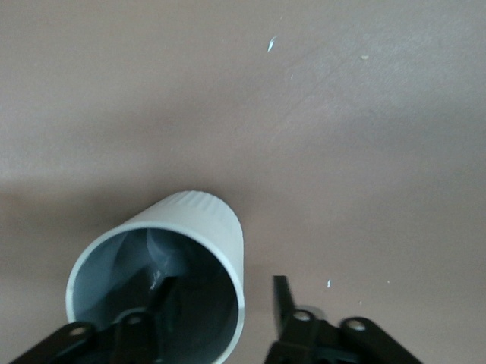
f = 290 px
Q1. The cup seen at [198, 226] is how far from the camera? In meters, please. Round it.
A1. It's 0.14 m away.

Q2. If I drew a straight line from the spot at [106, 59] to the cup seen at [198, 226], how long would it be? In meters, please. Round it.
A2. The distance is about 0.15 m.

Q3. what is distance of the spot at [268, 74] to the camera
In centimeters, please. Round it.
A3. Somewhere near 21 cm.

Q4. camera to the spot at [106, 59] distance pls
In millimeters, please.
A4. Looks like 208 mm.

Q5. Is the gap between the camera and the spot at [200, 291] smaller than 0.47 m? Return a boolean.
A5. True

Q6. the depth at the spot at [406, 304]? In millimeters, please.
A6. 230 mm or so.

